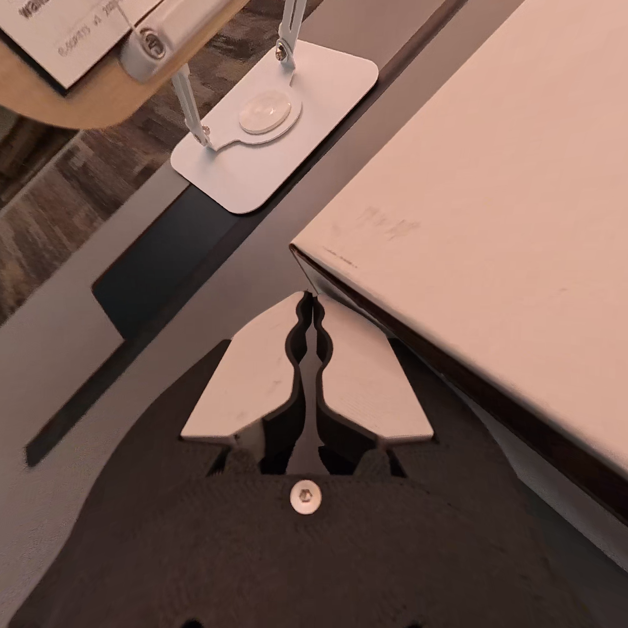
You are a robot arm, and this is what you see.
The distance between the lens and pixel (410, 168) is 4 in.
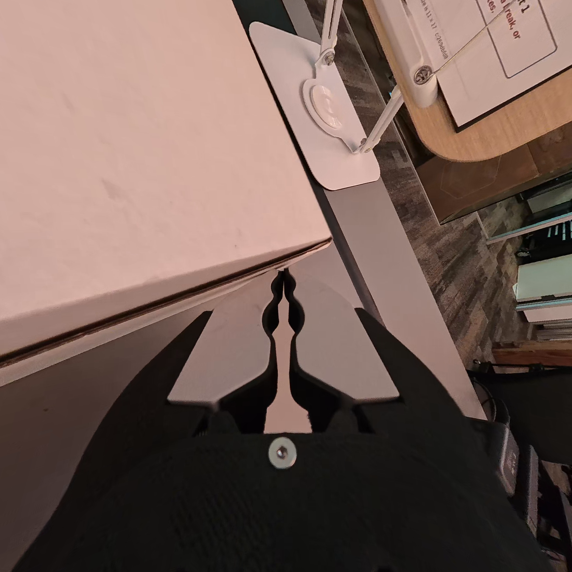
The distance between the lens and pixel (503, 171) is 74 in.
